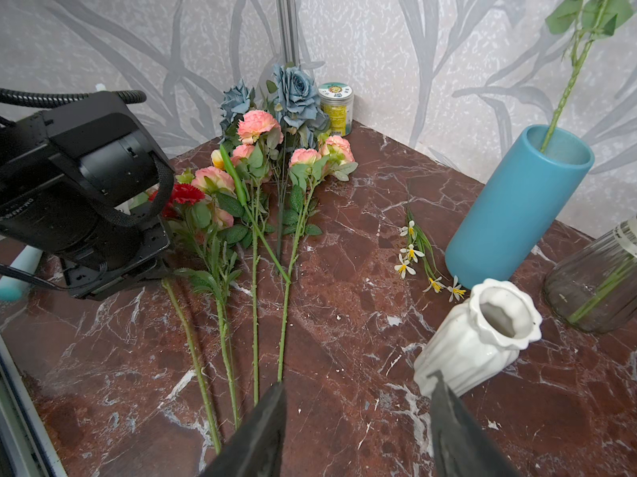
If the box drawn around the blue vase @ column 534, row 181 is expanded until it covers the white-and-yellow sprig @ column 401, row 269 too, which vertical edge of the box stays where it was, the left or right one? right
If the photo were a map with north at the top, would the small white vase @ column 489, row 326 be south of the blue vase @ column 534, row 181? yes
Suppose both were swapped for identical balls at the same spots. Which ball would appear tinier, the white-and-yellow sprig or the small white vase @ column 489, row 326? the white-and-yellow sprig
Panning which way, left or right, would bring the blue vase @ column 534, row 181 through the centre of the view before it exits? right
Scanning upward from the bottom edge of the image, which of the blue vase @ column 534, row 181 or the white-and-yellow sprig do you hit last? the blue vase
